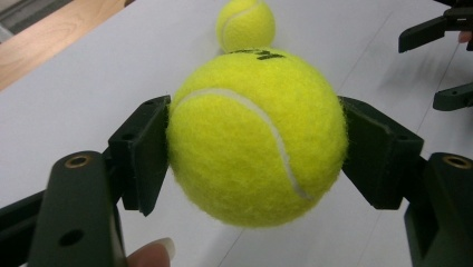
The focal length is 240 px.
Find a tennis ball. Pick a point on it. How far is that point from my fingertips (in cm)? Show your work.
Where the fingertips would meet: pixel (247, 123), depth ~ 10.8 cm
Tennis ball: pixel (257, 131), depth ~ 7.7 cm
Forward = object depth - fingertip depth = 7.7 - 10.8 = -3.1 cm
Right of the fingertips ~ 0.2 cm
Down from the fingertips ~ 0.4 cm
Total distance = sqrt(forward**2 + right**2 + down**2) = sqrt((-3.1)**2 + 0.2**2 + 0.4**2) = 3.1 cm
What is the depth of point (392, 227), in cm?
21.3
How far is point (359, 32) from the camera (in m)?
0.325
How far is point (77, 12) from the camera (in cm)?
36.1
